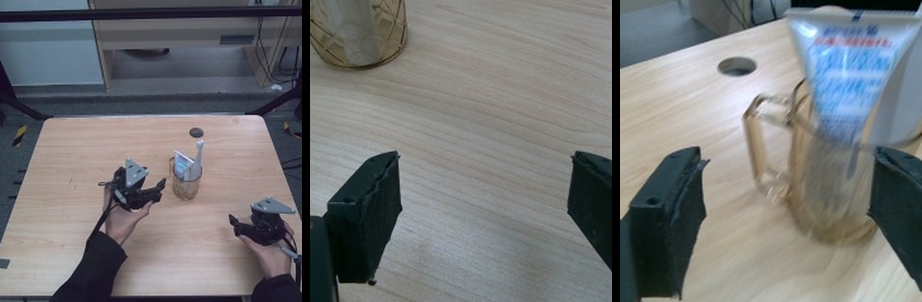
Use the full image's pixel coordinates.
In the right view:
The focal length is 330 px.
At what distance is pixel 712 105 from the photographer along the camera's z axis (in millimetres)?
352

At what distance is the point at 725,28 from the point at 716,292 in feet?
5.67

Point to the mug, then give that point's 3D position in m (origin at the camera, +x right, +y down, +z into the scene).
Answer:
[825, 175], at (0.030, 0.014, 0.183)

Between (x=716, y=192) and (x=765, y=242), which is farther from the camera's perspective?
(x=716, y=192)

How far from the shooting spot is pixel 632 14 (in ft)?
6.74

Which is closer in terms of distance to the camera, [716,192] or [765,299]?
[765,299]

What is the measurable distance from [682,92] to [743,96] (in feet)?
0.24

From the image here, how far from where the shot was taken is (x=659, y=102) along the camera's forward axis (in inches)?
13.99

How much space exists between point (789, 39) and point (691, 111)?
206 mm

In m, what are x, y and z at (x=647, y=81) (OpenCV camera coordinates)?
(-0.150, -0.084, 0.386)

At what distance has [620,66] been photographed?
158.4 centimetres

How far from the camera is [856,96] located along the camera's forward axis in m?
0.15

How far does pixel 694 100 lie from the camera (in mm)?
358

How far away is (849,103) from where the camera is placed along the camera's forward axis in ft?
0.50

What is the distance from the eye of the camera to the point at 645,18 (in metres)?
2.01

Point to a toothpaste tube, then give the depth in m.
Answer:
[850, 78], 0.150 m

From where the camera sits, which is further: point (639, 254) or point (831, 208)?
point (831, 208)

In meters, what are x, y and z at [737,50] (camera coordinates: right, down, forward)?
(-0.047, -0.139, 0.447)

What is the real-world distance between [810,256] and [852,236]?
32 mm
